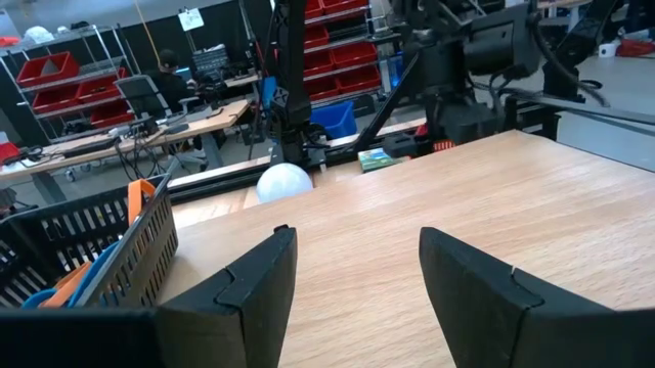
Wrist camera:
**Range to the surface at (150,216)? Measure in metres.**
0.187 m

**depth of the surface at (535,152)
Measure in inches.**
9.9 in

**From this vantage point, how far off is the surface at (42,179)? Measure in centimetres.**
215.6 cm

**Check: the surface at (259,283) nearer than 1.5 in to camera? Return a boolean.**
false

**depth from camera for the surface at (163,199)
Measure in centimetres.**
21.4 cm

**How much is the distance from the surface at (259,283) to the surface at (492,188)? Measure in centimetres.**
19.3 cm

